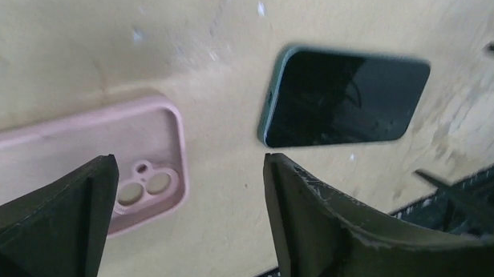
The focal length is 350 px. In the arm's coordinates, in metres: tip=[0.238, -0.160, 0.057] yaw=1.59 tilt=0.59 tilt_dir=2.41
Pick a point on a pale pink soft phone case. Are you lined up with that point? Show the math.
Pale pink soft phone case: pixel (132, 130)
Going straight down, the gripper lands at: (156, 114)
Error right in the picture: about -0.014 m
Error up in the picture: about -0.008 m
Picture right, in the arm's axes = (cos(yaw), sin(yaw)) = (cos(1.59), sin(1.59)) = (-0.019, 1.000)
Picture up, in the arm's axes = (-sin(yaw), cos(yaw)) = (-1.000, -0.019)
Move = error right * picture right + error up * picture up = -0.014 * (-0.019, 1.000) + (-0.008) * (-1.000, -0.019) = (0.008, -0.014) m
New position = tip + move = (0.238, -0.160) + (0.008, -0.014) = (0.246, -0.174) m
Distance to move = sqrt(0.008^2 + (-0.014)^2) = 0.016 m
Lined up (within 0.02 m)? 0.016 < 0.02, so yes
